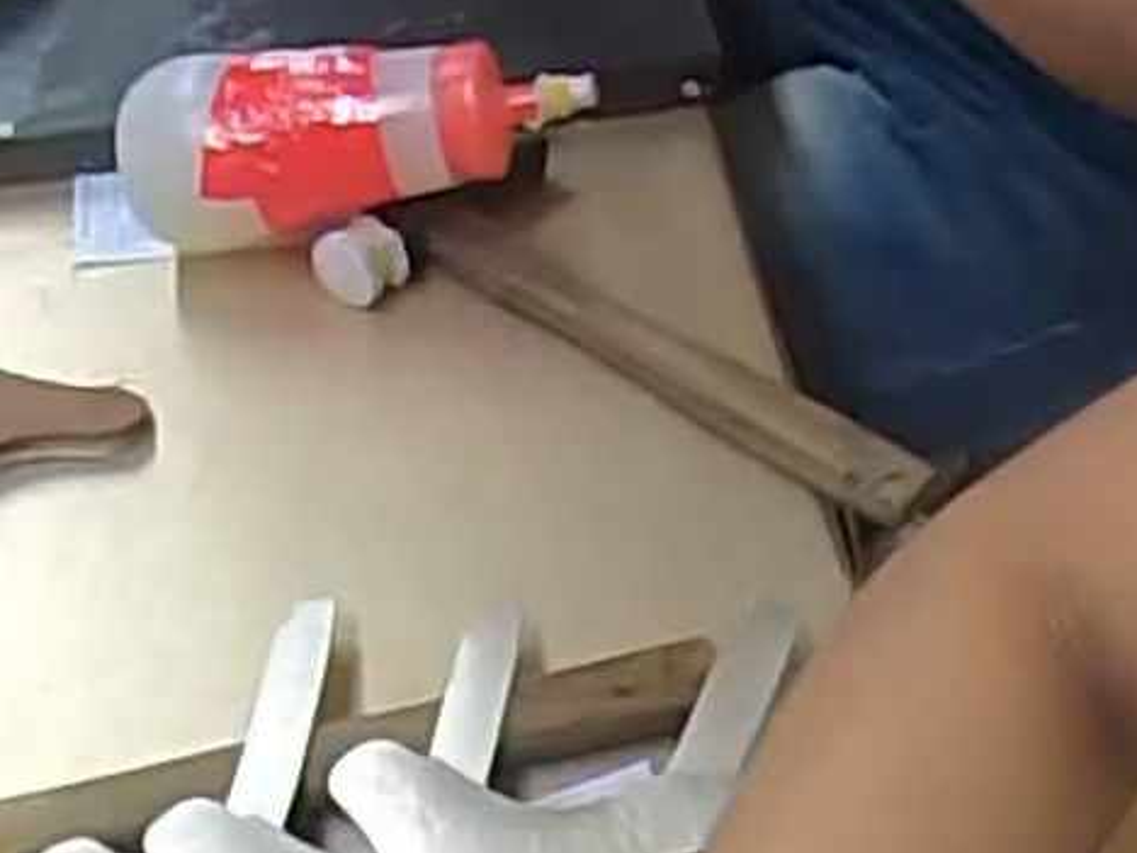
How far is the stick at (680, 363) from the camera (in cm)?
61.4
